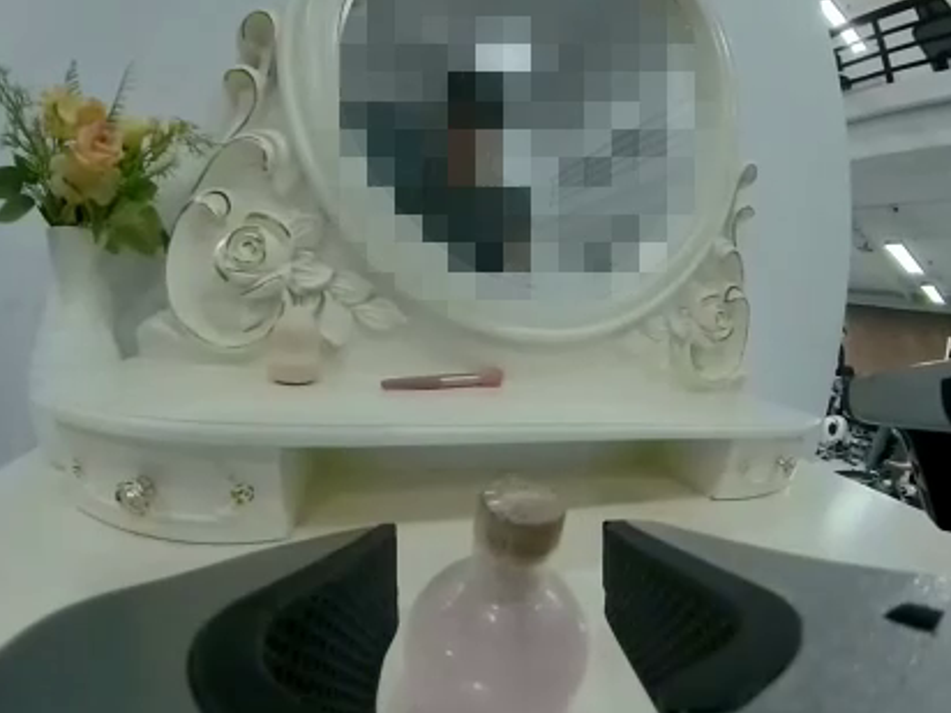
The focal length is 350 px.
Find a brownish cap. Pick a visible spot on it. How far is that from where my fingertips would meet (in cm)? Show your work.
Where the fingertips would meet: at (522, 520), depth ≈ 11.0 cm
Brownish cap: at (522, 518), depth ≈ 10.1 cm
Forward = object depth − fingertip depth = 10.1 − 11.0 = -0.9 cm
Right of the fingertips ≈ -0.1 cm
Down from the fingertips ≈ -0.5 cm
Straight-line distance = √(forward² + right² + down²) = √((-0.9)² + (-0.1)² + (-0.5)²) = 1.0 cm
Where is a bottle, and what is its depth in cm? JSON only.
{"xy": [497, 628], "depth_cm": 10.8}
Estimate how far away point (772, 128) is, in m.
0.384
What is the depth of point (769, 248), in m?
0.418
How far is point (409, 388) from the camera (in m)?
0.274
